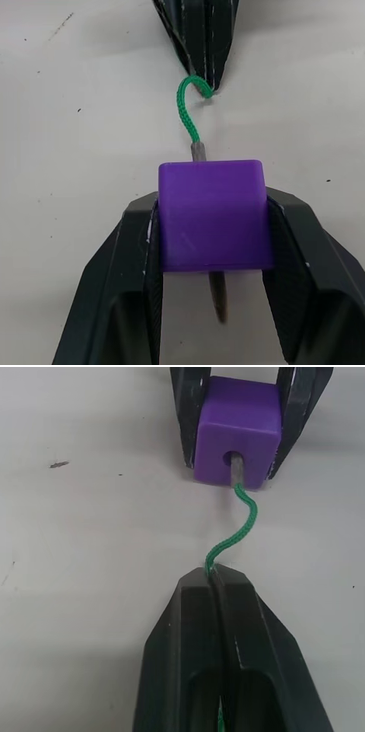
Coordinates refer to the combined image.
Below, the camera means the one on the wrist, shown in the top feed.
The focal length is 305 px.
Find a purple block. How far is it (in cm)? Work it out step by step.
Location: (215, 216)
Edges: (159, 218), (268, 213)
Span in pixels = √((268 - 159)² + (218 - 213)²) = 109 px
True span ≈ 2.9 cm
Depth = focal length · true span / span in pixels = 305 · 2.9 / 109 = 8.1 cm
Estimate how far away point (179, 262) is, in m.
0.076
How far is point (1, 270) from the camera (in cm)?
10.6
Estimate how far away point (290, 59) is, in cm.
12.6
